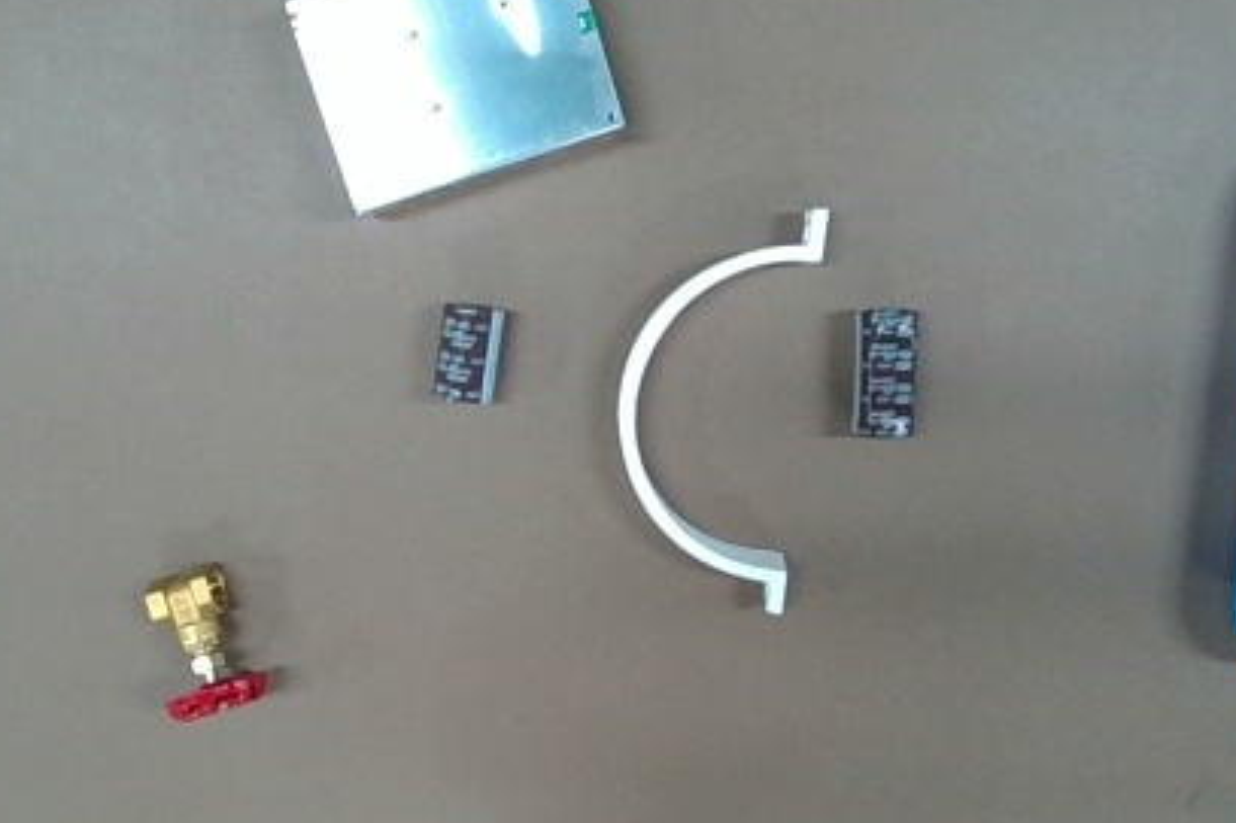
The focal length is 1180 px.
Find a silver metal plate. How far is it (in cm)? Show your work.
Position in the image: (460, 68)
Endpoints: (319, 108), (593, 16)
Span in the image = sqrt((593 - 319)^2 + (108 - 16)^2) = 289 px
Real span ≈ 13.0 cm
Depth = focal length * real span / span in the image = 1180 * 13.0 / 289 = 53.1 cm
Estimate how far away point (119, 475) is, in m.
0.608
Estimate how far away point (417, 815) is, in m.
0.643
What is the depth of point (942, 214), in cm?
57.8
